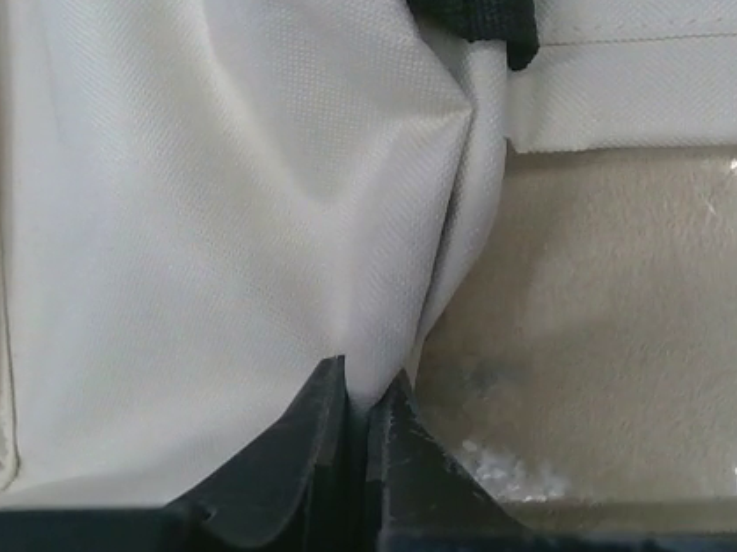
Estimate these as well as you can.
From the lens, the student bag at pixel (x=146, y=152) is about 151 millimetres away.
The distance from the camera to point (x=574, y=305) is 156 millimetres.
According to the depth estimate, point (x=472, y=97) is 128 millimetres from the camera.
